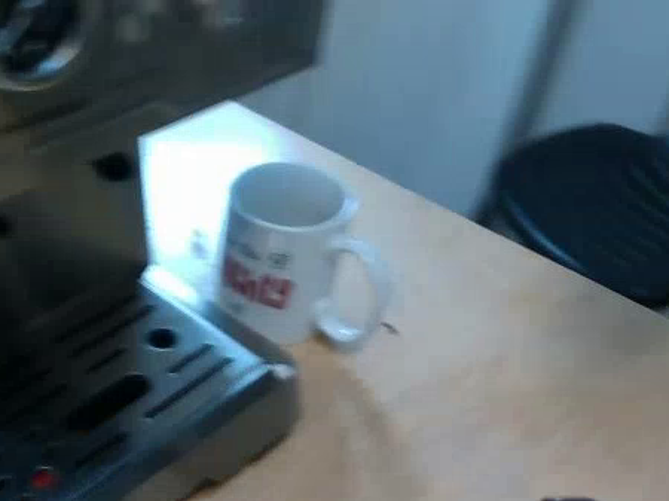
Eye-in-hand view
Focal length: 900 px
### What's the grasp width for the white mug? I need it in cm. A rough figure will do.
That'd be about 10 cm.

